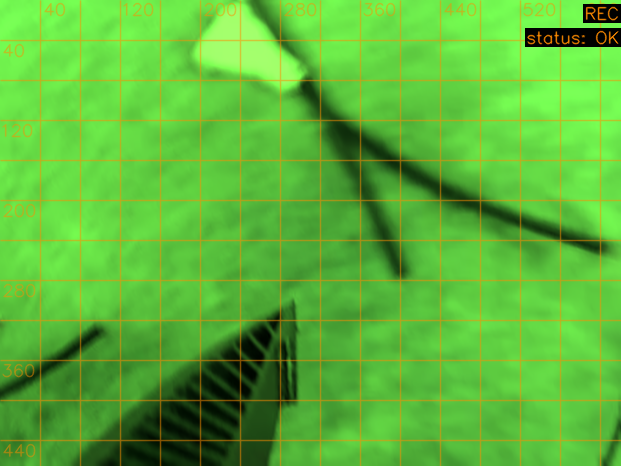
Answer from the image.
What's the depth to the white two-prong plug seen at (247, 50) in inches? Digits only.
9.5
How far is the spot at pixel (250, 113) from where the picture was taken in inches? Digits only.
9.4
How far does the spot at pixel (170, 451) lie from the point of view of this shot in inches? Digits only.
3.6
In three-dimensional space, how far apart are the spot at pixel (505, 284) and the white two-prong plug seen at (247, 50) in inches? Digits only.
5.1
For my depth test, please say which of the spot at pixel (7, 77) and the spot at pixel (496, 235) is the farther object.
spot at pixel (7, 77)
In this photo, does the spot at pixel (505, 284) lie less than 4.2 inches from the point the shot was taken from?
No
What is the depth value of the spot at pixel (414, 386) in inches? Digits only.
8.0
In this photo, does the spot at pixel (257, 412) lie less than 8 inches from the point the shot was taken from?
Yes
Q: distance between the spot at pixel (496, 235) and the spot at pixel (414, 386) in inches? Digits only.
2.2
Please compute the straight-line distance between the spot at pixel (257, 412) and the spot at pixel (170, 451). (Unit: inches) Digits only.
0.7
